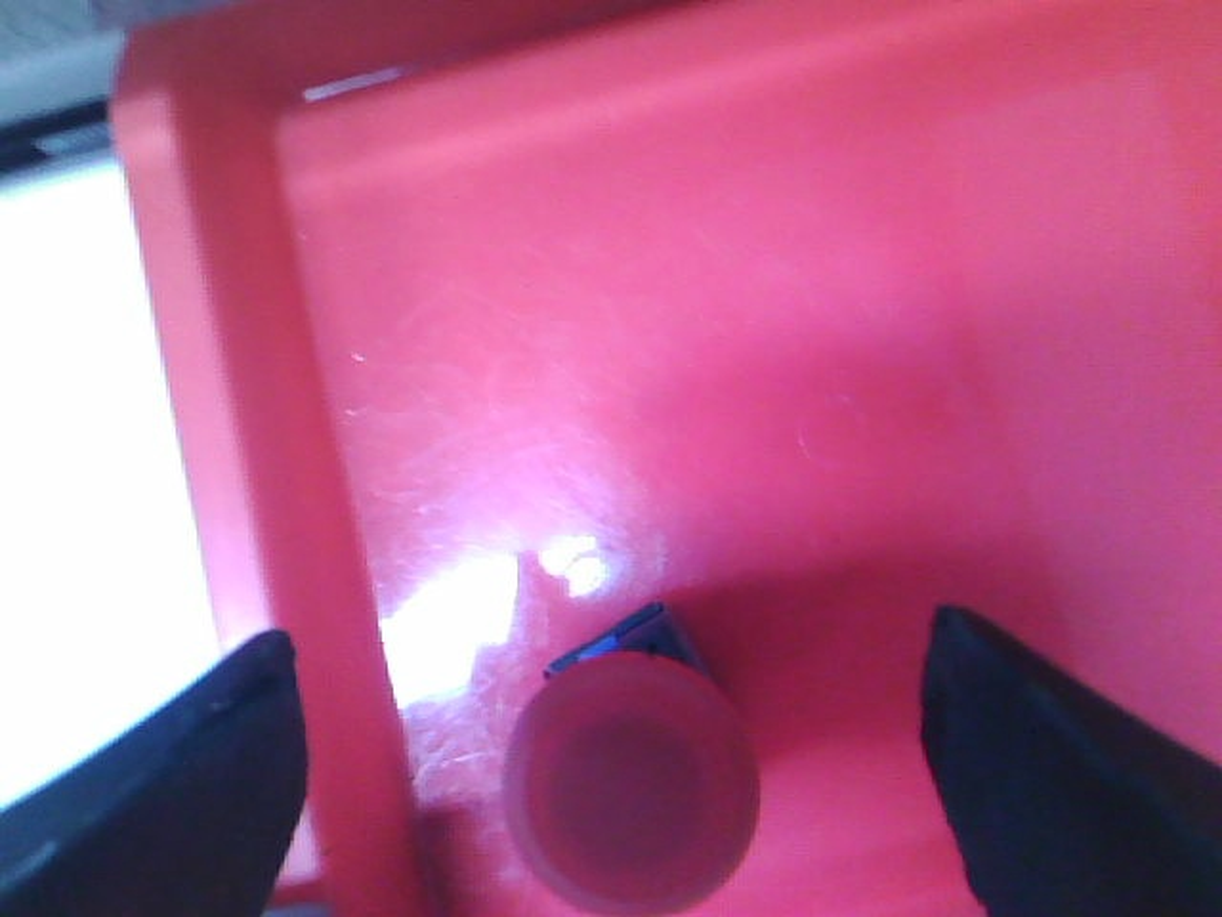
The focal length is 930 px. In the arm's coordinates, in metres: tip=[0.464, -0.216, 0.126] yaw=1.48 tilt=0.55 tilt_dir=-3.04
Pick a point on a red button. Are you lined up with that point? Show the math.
Red button: pixel (632, 786)
Going straight down, the gripper lands at: (639, 680)
Error right in the picture: about -0.001 m
Error up in the picture: about -0.014 m
Picture right, in the arm's axes = (cos(yaw), sin(yaw)) = (cos(1.48), sin(1.48)) = (0.091, 0.996)
Picture up, in the arm's axes = (-sin(yaw), cos(yaw)) = (-0.996, 0.091)
Move = error right * picture right + error up * picture up = -0.001 * (0.091, 0.996) + (-0.014) * (-0.996, 0.091) = (0.014, -0.002) m
New position = tip + move = (0.464, -0.216) + (0.014, -0.002) = (0.478, -0.218) m
Length of the move = sqrt(0.014^2 + (-0.002)^2) = 0.014 m
Lined up (within 0.02 m)? 0.014 < 0.02, so yes
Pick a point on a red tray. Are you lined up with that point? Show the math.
Red tray: pixel (764, 346)
Going straight down, the gripper lands at: (639, 680)
Error right in the picture: about 0.025 m
Error up in the picture: about 0.069 m
Picture right, in the arm's axes = (cos(yaw), sin(yaw)) = (cos(1.48), sin(1.48)) = (0.091, 0.996)
Picture up, in the arm's axes = (-sin(yaw), cos(yaw)) = (-0.996, 0.091)
Move = error right * picture right + error up * picture up = 0.025 * (0.091, 0.996) + 0.069 * (-0.996, 0.091) = (-0.066, 0.031) m
New position = tip + move = (0.464, -0.216) + (-0.066, 0.031) = (0.398, -0.185) m
Length of the move = sqrt((-0.066)^2 + 0.031^2) = 0.073 m
Lined up (within 0.02 m)? 0.073 >= 0.02, so no
